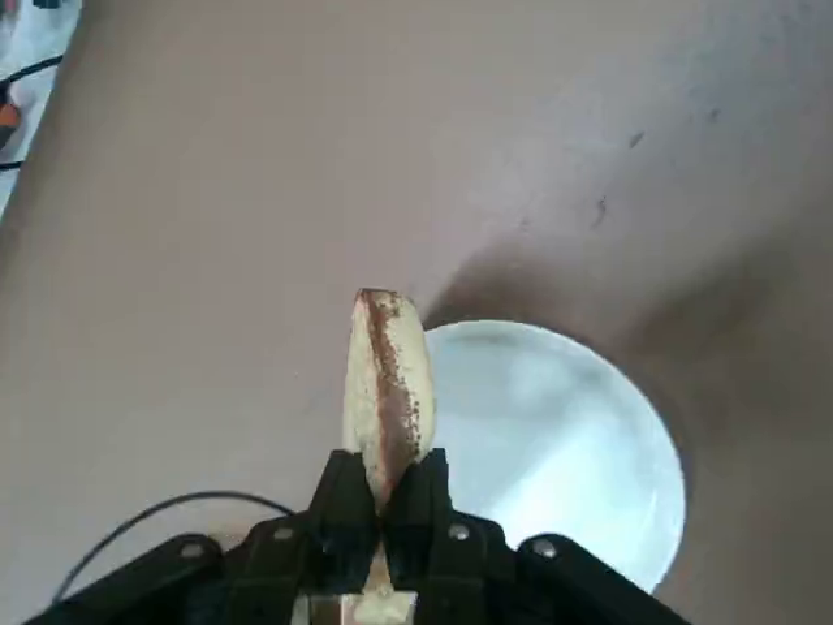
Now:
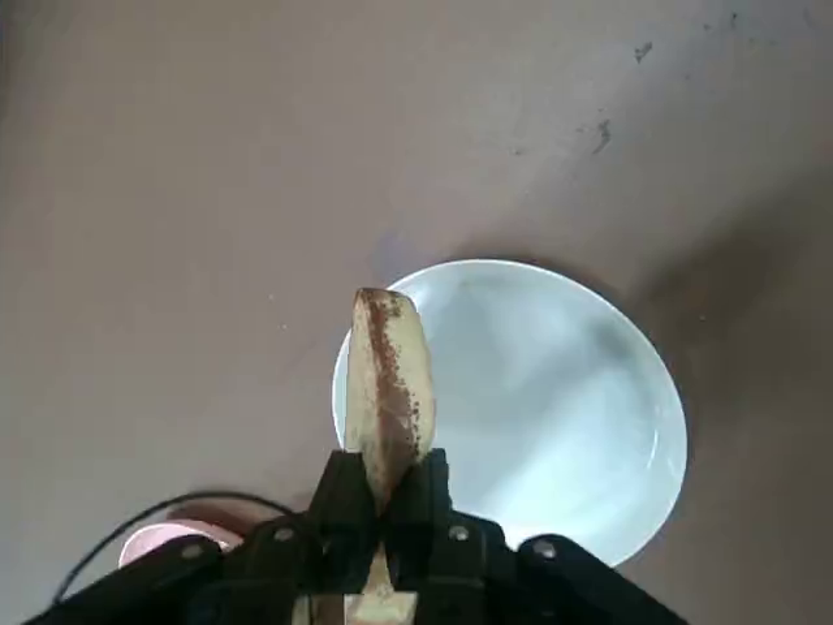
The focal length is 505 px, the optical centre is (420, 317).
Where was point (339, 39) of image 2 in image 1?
[354, 117]
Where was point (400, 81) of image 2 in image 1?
[409, 155]
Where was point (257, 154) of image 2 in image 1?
[274, 216]
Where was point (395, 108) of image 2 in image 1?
[404, 179]
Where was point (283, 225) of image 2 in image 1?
[296, 282]
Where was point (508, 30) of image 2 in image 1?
[508, 113]
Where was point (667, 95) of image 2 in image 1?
[653, 174]
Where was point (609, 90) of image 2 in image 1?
[601, 168]
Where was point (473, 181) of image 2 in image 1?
[476, 246]
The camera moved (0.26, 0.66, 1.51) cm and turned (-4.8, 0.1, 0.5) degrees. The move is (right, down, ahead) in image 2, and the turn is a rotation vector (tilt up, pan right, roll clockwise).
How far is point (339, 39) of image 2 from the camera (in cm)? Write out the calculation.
Match in image 1: (354, 117)
Lens distortion: small
With the camera's turn undone = (354, 117) rotated by (4.8, -0.1, -0.5) degrees = (349, 67)
Parallax in y = 67 - 39 = 28 px
Pixels from centre = 67 - 317 = -250 px
Depth = (focal length * move down - pixels from centre * move ahead) / parallax = (505 * 0.66 - (-250) * 1.51) / 28 = (333.3 - (-377.5)) / 28 = 710.8 / 28 = 25.4 cm
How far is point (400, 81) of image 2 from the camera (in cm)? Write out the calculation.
Match in image 1: (409, 155)
Lens distortion: small
With the camera's turn undone = (409, 155) rotated by (4.8, -0.1, -0.5) degrees = (406, 107)
Parallax in y = 107 - 81 = 26 px
Pixels from centre = 107 - 317 = -210 px
Depth = (focal length * move down - pixels from centre * move ahead) / parallax = (505 * 0.66 - (-210) * 1.51) / 26 = (333.3 - (-317.1)) / 26 = 650.4 / 26 = 25.0 cm
